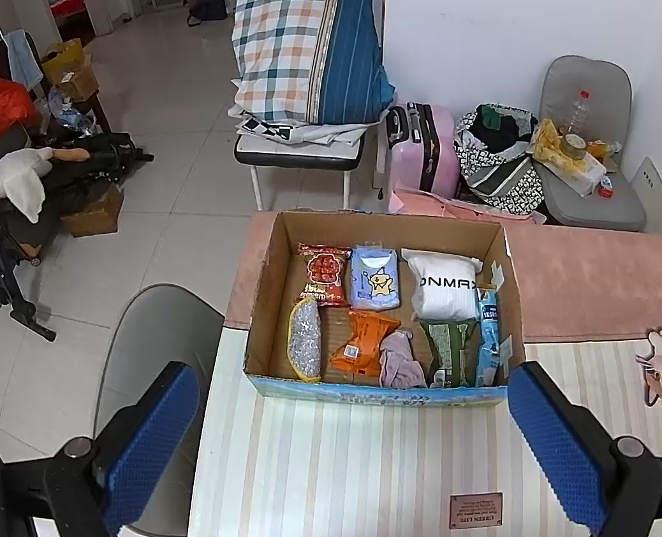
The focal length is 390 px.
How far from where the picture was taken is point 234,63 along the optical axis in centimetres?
245.0

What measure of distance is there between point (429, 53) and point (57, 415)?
190.2cm

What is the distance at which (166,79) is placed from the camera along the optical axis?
2.410 m

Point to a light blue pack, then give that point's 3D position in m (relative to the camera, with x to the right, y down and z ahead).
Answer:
[488,339], at (0.216, 0.101, 0.505)

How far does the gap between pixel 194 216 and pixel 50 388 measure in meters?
0.996

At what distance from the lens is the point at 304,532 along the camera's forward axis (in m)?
0.418

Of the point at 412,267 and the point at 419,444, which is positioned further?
the point at 412,267

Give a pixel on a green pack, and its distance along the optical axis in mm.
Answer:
(447,350), 485 mm

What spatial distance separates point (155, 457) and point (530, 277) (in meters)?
0.645

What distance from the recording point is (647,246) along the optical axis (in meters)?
0.622

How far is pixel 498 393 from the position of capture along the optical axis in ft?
1.383

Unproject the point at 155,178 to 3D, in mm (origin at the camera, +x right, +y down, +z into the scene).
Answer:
(-902, -448, 1819)

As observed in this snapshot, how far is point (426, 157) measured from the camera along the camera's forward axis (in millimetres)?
1139

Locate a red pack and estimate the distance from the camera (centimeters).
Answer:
(326,270), 58.4 centimeters

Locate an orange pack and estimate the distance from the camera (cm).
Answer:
[363,342], 51.3 cm

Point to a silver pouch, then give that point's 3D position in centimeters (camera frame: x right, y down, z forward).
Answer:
[305, 339], at (-3.5, 9.5, 51.4)

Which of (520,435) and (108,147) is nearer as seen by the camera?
(520,435)

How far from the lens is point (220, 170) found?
5.965ft

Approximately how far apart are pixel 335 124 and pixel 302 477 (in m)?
1.045

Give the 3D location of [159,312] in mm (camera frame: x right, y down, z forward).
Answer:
(-243, 64, 515)

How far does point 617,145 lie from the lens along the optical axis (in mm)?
1108

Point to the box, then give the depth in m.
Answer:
[383, 391], 0.420 m
